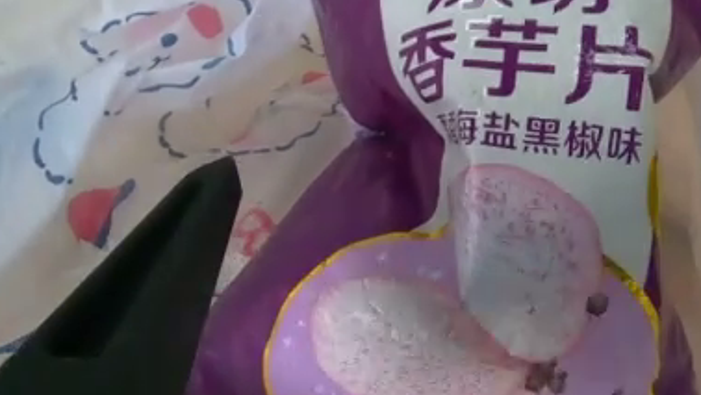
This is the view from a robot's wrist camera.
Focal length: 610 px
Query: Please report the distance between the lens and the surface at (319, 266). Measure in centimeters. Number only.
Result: 14.9
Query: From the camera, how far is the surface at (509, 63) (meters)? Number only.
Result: 0.117
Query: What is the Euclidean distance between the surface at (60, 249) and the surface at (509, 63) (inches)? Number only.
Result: 6.2
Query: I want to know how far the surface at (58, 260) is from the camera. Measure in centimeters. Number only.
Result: 20.5
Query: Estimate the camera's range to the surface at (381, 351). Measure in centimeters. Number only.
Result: 12.9
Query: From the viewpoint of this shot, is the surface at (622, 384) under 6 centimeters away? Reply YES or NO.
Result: NO.
